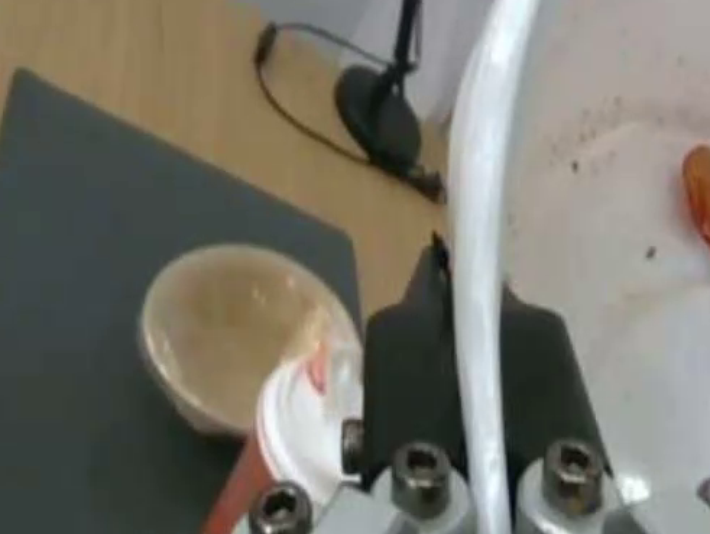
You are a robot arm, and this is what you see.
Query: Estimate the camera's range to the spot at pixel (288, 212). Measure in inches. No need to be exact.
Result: ~33in.
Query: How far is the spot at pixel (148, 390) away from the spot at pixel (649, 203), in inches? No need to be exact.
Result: ~20in.
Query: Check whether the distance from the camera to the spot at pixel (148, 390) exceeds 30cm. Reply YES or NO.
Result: YES.
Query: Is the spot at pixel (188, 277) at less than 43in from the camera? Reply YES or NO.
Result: YES.
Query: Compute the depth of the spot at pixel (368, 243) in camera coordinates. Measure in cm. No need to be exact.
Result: ~90cm.
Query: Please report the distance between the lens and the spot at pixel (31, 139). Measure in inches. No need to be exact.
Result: ~27in.
